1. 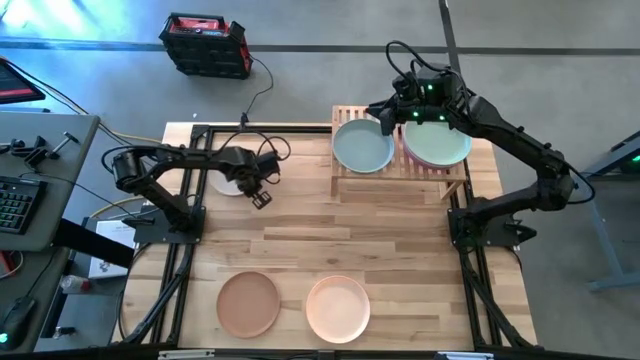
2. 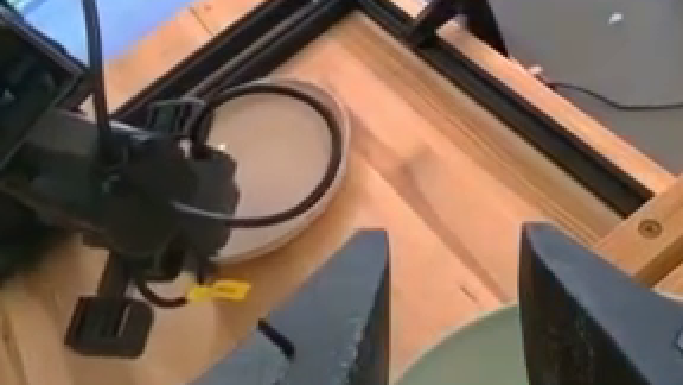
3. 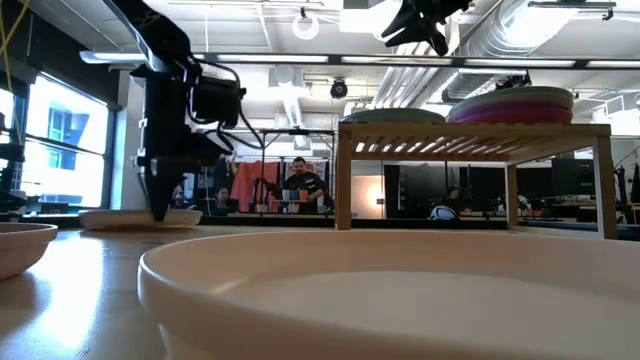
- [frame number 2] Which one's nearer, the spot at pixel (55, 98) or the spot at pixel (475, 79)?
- the spot at pixel (55, 98)
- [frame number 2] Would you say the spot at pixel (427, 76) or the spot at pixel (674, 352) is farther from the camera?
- the spot at pixel (427, 76)
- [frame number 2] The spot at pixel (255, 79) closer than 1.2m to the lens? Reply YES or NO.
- YES
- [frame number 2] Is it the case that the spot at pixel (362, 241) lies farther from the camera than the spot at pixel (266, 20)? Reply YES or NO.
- NO
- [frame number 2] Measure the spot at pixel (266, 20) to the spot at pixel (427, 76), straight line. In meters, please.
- 0.202m
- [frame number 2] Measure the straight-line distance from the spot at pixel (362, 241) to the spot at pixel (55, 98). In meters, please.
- 0.355m
